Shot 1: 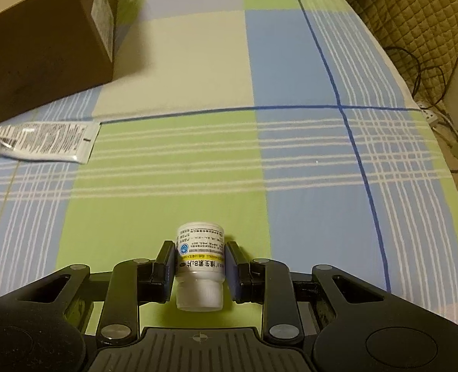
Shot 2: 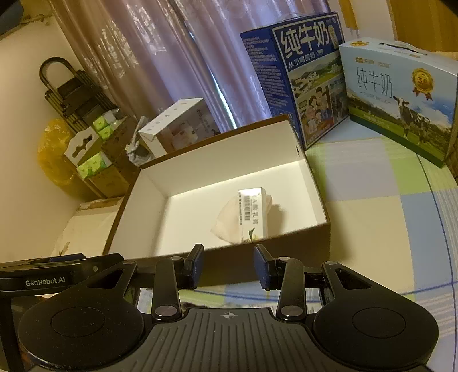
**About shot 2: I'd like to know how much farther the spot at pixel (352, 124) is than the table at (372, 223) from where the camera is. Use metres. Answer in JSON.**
{"answer_m": 0.164}

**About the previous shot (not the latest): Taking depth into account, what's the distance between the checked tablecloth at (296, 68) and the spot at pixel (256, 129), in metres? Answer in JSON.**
{"answer_m": 0.087}

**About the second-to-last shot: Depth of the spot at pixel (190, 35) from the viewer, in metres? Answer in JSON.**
{"answer_m": 0.288}

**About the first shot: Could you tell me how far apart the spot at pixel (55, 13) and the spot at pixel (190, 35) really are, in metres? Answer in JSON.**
{"answer_m": 0.154}

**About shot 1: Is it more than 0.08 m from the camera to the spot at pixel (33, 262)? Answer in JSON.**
{"answer": true}

